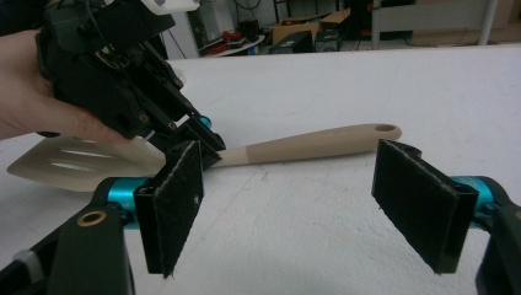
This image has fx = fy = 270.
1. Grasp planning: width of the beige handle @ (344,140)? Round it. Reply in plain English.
roughly 0.02 m
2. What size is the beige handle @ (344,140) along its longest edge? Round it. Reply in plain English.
Looks like 0.14 m.
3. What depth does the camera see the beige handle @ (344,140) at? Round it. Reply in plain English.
0.20 m.
